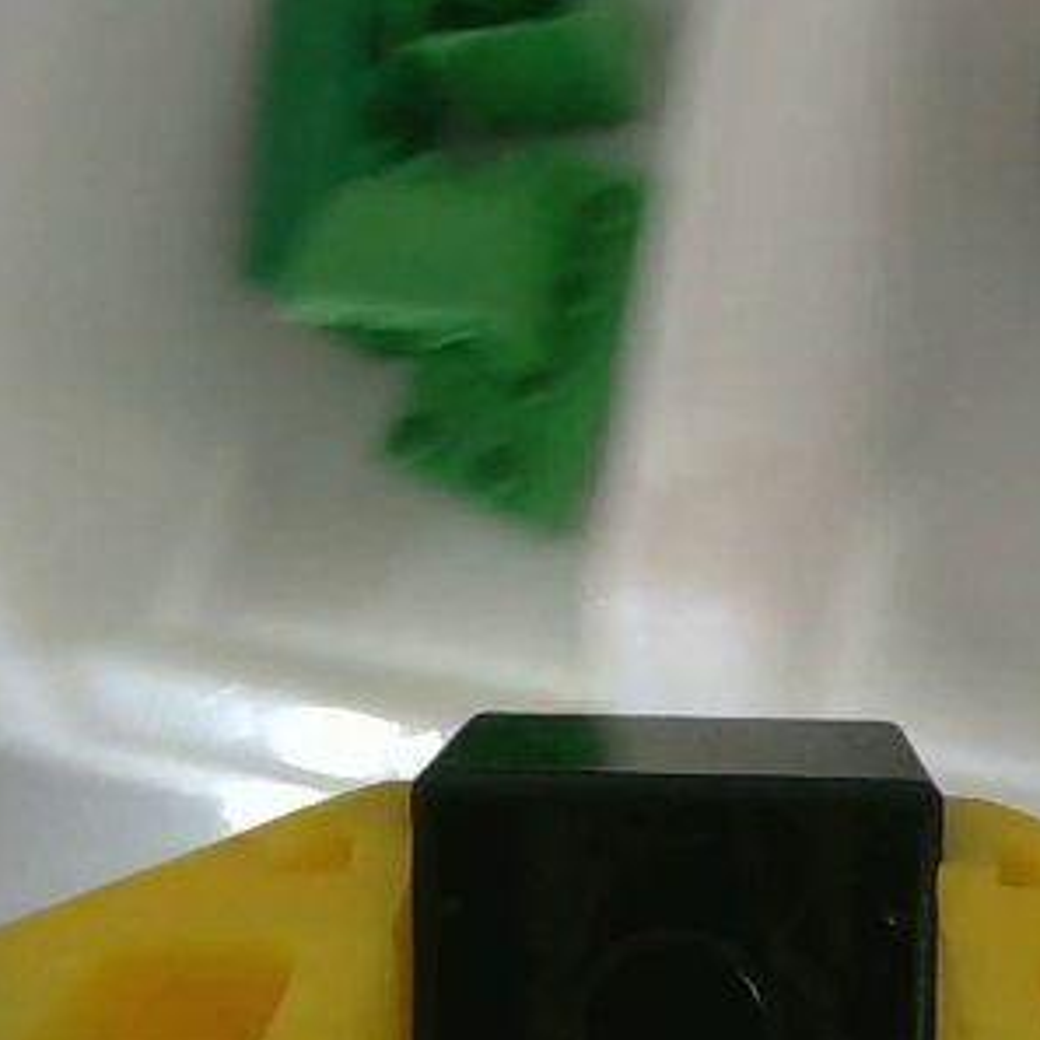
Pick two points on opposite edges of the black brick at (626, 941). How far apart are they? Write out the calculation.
True size: about 2.7 cm
Endpoints: (410, 939), (935, 946)
Apparent size = sqrt((935 - 410)^2 + (946 - 939)^2) = 525 px
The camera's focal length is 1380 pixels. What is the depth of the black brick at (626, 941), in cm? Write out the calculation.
Depth = focal length * true size / apparent size = 1380 * 2.7 / 525 = 7.1 cm
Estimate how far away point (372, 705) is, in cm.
19.9
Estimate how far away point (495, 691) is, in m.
0.239
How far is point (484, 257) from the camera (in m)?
0.207
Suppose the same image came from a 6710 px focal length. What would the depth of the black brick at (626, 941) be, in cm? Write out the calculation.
Depth = focal length * true size / apparent size = 6710 * 2.7 / 525 = 34.5 cm
